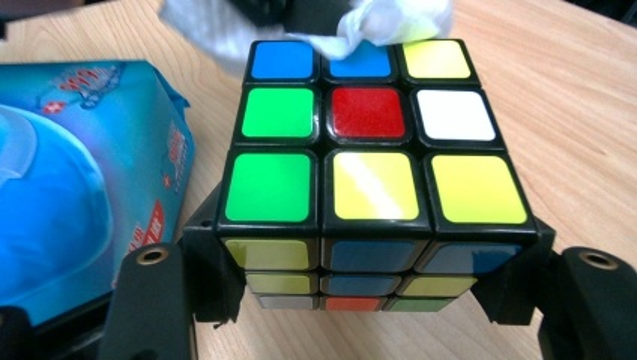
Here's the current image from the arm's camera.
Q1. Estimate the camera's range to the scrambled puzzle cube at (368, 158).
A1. Somewhere near 2.7 in.

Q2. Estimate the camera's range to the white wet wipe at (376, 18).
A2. Somewhere near 2.9 in.

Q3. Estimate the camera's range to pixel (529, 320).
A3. Somewhere near 3.0 in.

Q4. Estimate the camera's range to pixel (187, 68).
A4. Somewhere near 10.5 in.

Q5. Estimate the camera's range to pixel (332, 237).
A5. Somewhere near 2.5 in.

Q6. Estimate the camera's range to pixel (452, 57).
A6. Somewhere near 3.2 in.

